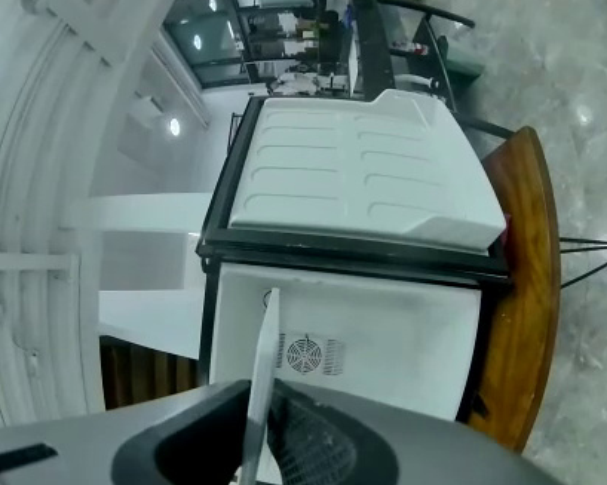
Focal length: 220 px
depth at the spot at (303, 200) (inches): 12.8
the spot at (318, 227) observed depth (inches): 11.4
the spot at (110, 205) depth (inches): 47.0
closer one (the spot at (256, 249), the spot at (106, 181)): spot at (256, 249)
deeper of the spot at (402, 227) and the spot at (94, 304): spot at (94, 304)
point-to-point distance the spot at (110, 205)–the spot at (106, 181) (inches): 16.2
d(the spot at (402, 227), the spot at (318, 227)) (inches): 4.4
